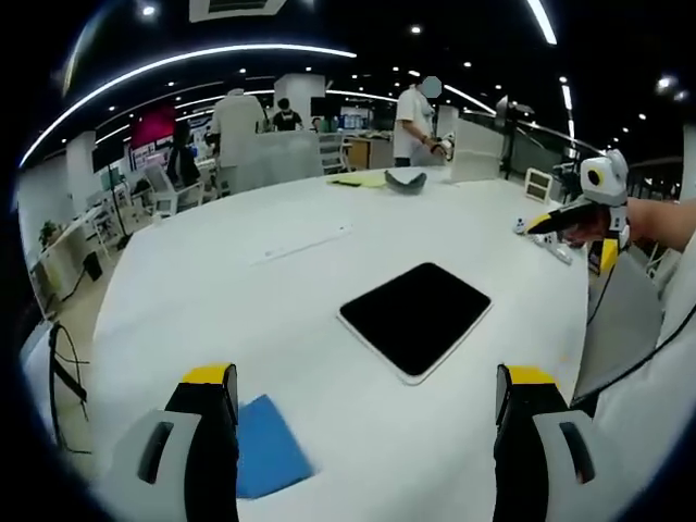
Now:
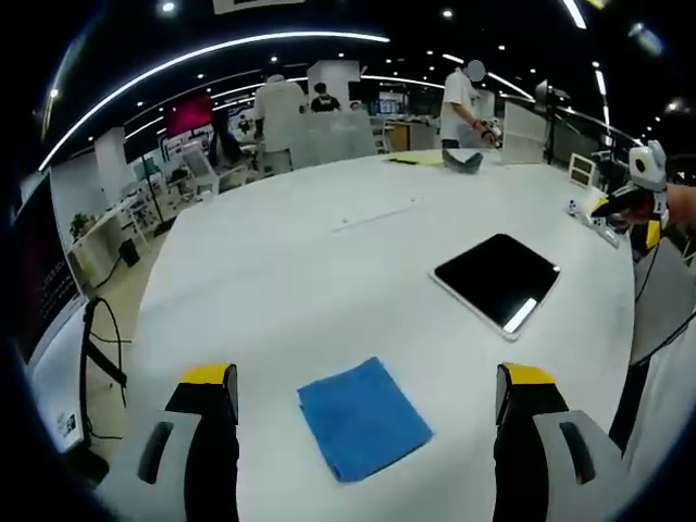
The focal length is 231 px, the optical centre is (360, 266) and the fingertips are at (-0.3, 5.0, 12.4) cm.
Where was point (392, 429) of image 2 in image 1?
[276, 460]
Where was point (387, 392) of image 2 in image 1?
[275, 427]
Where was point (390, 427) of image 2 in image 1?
[275, 459]
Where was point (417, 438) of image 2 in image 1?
[298, 471]
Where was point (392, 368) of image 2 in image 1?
[282, 406]
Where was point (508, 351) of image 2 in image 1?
[409, 395]
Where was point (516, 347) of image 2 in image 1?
[418, 391]
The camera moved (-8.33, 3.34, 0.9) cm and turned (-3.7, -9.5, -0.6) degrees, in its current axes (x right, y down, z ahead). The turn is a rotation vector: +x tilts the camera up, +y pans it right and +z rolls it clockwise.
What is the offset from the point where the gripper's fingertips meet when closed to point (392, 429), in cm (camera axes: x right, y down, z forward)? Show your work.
In image 1: (276, 460)
Lens distortion: too large to triangulate
Estimated depth ≈ 16.6 cm
Right of the camera ≈ 2.8 cm
Down from the camera ≈ 14.4 cm
Offset = (right, down, depth) - fingertips = (2.8, 14.4, 16.6) - (-0.3, 5.0, 12.4) = (3.1, 9.4, 4.2) cm
Between the fingers? no
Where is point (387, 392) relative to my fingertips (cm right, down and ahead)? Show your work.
In image 1: (275, 427)
Lens distortion: too large to triangulate
Estimated depth ≈ 19.7 cm
Right of the camera ≈ 2.6 cm
Down from the camera ≈ 12.0 cm
Offset = (right, down, depth) - fingertips = (2.6, 12.0, 19.7) - (-0.3, 5.0, 12.4) = (2.9, 7.0, 7.3) cm
Between the fingers? no
